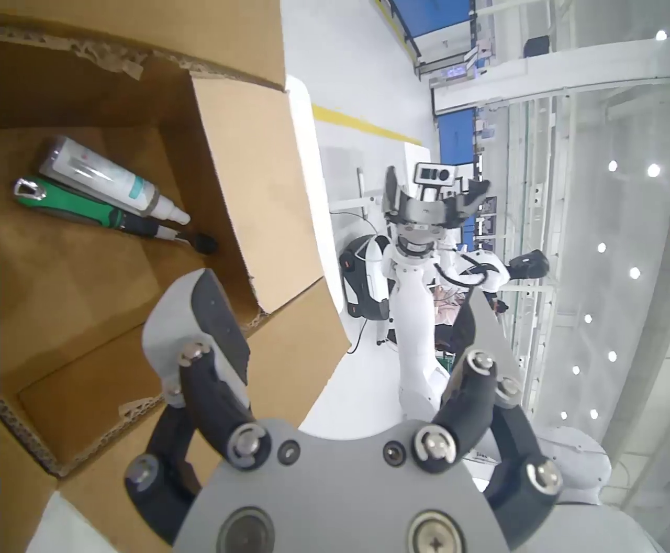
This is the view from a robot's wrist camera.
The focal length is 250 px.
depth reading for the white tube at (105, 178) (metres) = 0.23
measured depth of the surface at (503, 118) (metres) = 7.35
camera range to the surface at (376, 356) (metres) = 2.87
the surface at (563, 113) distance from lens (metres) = 6.27
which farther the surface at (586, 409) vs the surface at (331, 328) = surface at (586, 409)
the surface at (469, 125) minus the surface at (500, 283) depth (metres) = 5.11
